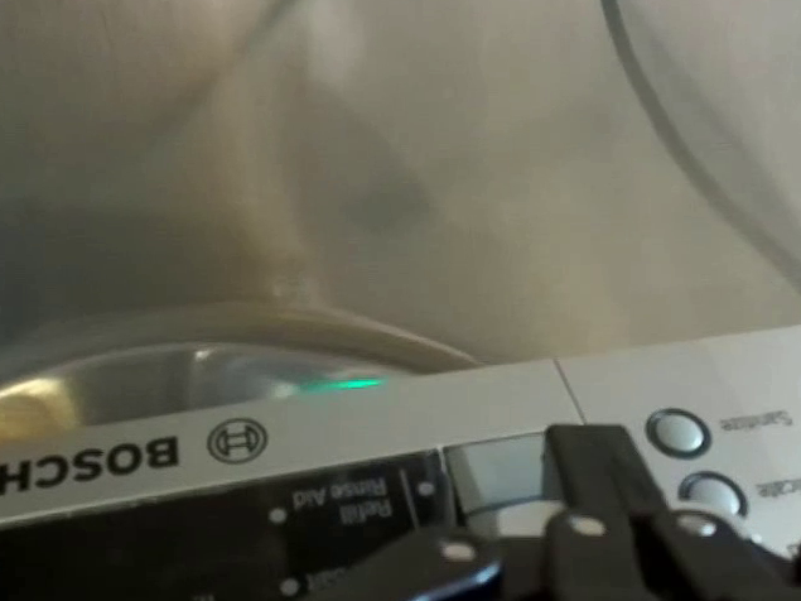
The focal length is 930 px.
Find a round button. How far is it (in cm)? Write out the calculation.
Location: (679, 432)
Edge pixels: (649, 419), (706, 448)
Size in pixels = √((706 − 649)² + (448 − 419)²) = 64 px
Real size ≈ 1.3 cm
Distance = focal length × real size ÷ size in pixels = 930 × 1.3 ÷ 64 = 18.9 cm
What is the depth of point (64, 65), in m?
0.351
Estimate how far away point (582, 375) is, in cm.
20.0
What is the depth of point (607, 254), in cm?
26.5
